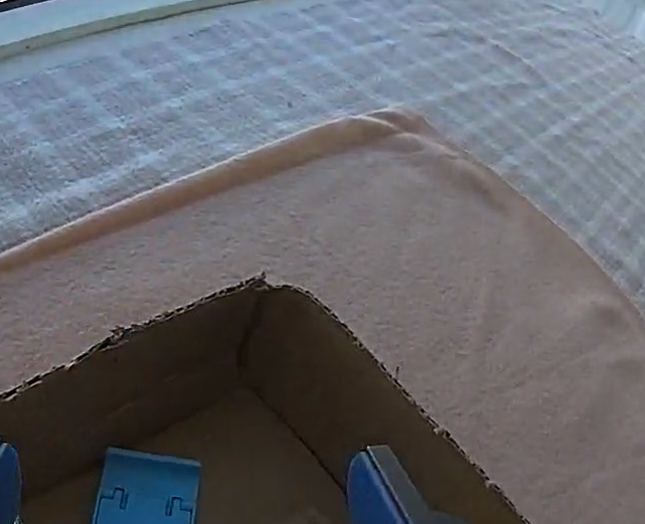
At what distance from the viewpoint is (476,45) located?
23.76 inches

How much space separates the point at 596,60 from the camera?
707 mm

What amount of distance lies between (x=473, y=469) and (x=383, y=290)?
0.145 meters

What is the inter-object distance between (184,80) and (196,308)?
26.3cm

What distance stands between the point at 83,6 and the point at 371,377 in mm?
381

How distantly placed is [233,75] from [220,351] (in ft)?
0.871

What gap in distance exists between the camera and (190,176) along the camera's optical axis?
13.16 inches

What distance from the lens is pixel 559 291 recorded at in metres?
0.366

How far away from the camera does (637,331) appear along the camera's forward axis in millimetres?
365

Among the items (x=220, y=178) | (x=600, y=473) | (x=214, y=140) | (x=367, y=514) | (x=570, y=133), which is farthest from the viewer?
(x=570, y=133)

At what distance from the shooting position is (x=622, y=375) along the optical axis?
33.5 centimetres

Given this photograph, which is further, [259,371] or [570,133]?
[570,133]

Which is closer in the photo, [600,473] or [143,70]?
[600,473]

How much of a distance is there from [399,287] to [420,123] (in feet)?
0.523

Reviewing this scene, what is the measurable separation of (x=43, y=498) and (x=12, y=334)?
0.262 ft

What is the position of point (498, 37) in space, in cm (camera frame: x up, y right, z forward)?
(24.6, 20.5, 64.3)

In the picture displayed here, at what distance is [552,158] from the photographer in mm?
488

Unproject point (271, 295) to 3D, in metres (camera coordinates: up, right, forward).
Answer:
(-0.012, -0.018, 0.222)

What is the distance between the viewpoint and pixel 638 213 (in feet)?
1.565

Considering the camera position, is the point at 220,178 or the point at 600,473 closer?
the point at 600,473

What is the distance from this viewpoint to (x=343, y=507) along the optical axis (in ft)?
0.756

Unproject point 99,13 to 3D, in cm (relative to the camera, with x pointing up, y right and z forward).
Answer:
(19.6, -16.5, 43.0)

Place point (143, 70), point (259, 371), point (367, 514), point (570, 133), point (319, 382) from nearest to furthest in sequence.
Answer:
1. point (367, 514)
2. point (319, 382)
3. point (259, 371)
4. point (143, 70)
5. point (570, 133)
